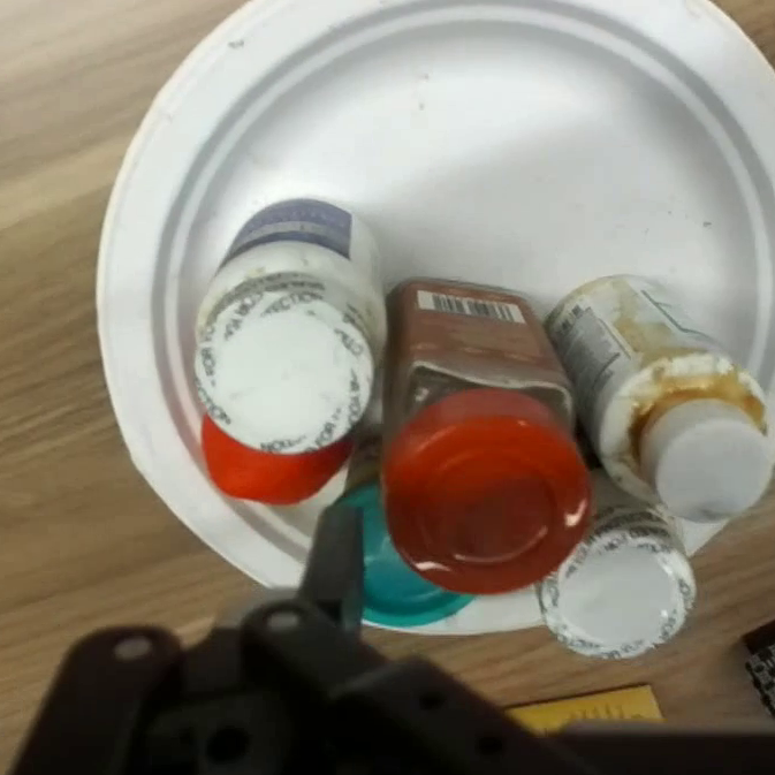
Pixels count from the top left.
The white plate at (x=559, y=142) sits 24.7 cm from the camera.
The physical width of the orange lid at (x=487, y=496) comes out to 4.3 cm.
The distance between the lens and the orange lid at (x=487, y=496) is 17.5 cm.
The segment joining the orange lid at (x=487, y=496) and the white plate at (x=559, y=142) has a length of 12.3 cm.
